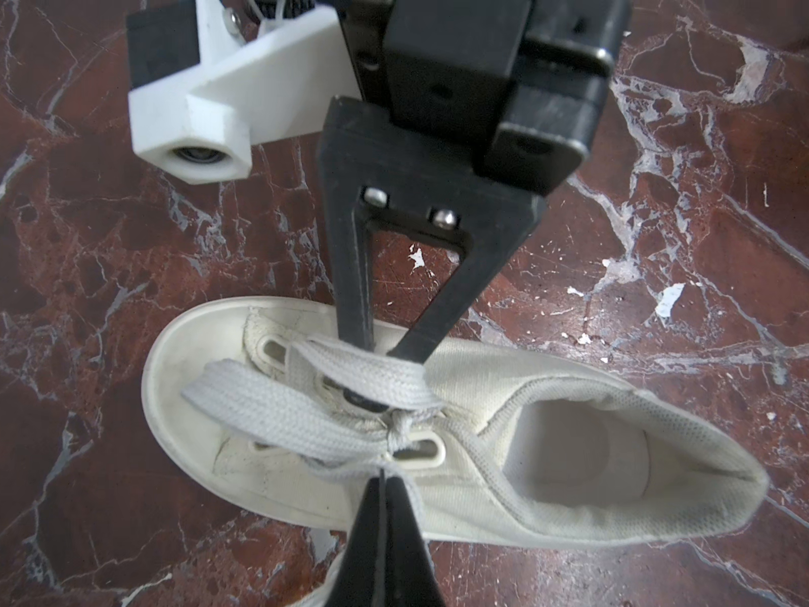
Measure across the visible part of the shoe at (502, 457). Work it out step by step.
Actual size ≈ 22.7 cm
Opposite edges: (143, 377), (752, 513)
Size in pixels = √((752 − 143)² + (513 − 377)²) = 624 px
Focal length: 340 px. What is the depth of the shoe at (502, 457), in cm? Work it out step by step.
Distance from the camera = focal length × actual size ÷ size in pixels = 340 × 22.7 ÷ 624 = 12.4 cm
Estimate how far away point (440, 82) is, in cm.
7.5
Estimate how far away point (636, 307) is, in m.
0.212
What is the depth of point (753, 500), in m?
0.103
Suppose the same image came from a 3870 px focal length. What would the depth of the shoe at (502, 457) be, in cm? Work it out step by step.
Distance from the camera = focal length × actual size ÷ size in pixels = 3870 × 22.7 ÷ 624 = 140.8 cm
